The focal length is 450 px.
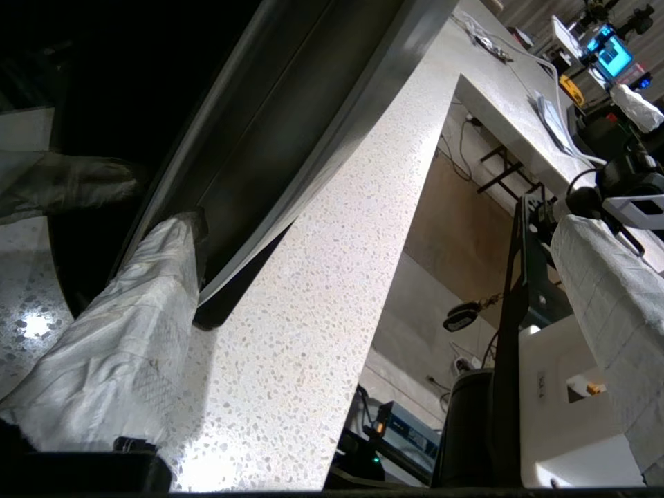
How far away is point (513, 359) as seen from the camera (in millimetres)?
516

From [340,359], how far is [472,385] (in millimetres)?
336

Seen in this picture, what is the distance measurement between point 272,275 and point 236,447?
11.0 centimetres

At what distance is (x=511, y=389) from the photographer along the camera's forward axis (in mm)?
494

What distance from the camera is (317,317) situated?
0.999 feet

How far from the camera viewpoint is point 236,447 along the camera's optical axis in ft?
0.746

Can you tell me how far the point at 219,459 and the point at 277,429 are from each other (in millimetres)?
36

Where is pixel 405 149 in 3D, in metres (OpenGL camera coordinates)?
(0.084, 0.114, -0.514)

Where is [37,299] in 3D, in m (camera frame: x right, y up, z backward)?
(-0.135, -0.023, -0.207)

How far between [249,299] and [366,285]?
107mm

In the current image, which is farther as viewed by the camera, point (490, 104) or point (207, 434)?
point (490, 104)

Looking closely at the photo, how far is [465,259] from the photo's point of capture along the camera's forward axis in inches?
82.93

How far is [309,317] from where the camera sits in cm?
30.0

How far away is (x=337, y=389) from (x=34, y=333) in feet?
0.546

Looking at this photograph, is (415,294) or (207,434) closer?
(207,434)

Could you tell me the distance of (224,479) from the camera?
0.710 feet

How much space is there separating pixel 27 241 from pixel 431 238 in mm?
1893

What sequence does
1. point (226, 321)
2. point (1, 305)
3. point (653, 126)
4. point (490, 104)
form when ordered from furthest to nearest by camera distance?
point (490, 104) → point (653, 126) → point (226, 321) → point (1, 305)

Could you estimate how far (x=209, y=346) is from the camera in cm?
24.7

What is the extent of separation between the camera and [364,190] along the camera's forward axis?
0.418m

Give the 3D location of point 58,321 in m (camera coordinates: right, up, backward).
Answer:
(-0.126, -0.034, -0.208)

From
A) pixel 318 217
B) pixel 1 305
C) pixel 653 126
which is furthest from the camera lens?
pixel 653 126

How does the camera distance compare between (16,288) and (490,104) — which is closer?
(16,288)
